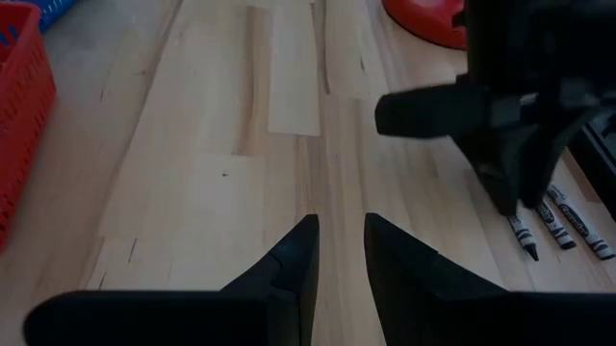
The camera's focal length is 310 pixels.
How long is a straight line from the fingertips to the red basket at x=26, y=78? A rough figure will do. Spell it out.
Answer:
Eight inches
